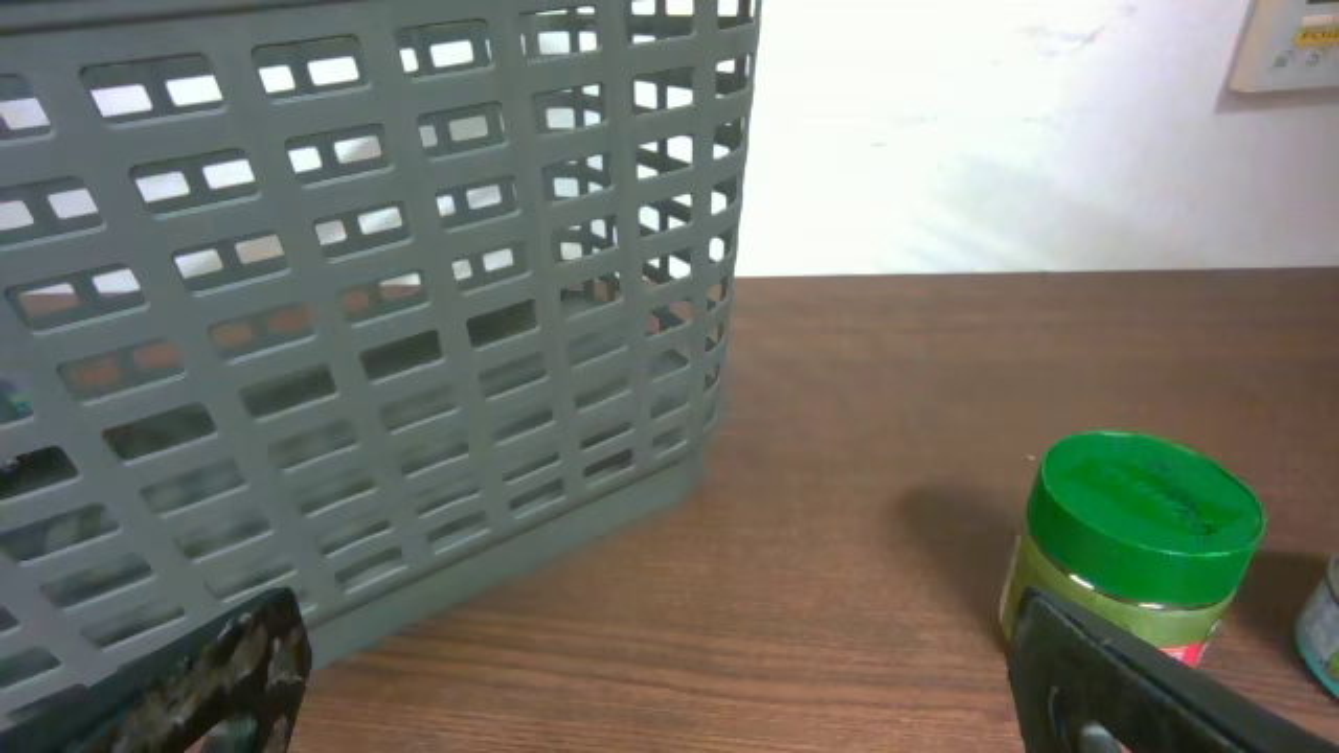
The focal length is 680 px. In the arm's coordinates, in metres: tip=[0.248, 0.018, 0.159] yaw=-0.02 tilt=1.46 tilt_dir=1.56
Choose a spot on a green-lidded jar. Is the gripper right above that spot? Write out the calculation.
Green-lidded jar: at (1130, 549)
Where the gripper would land: below the image
Offset right in the image ~ 0.141 m
Offset up in the image ~ 0.094 m
Image right, in the arm's axes = (cos(yaw), sin(yaw)) = (cos(-0.02), sin(-0.02)) = (1.000, -0.020)
Image up, in the arm's axes = (-sin(yaw), cos(yaw)) = (0.020, 1.000)
Move = offset right * image right + offset up * image up = 0.141 * (1.000, -0.020) + 0.094 * (0.020, 1.000) = (0.143, 0.091) m
New position = tip + move = (0.248, 0.018) + (0.143, 0.091) = (0.391, 0.109) m
Distance to move = sqrt(0.143**2 + 0.091**2) = 0.169 m
Lined up (within 0.02 m)? 0.169 >= 0.02, so no
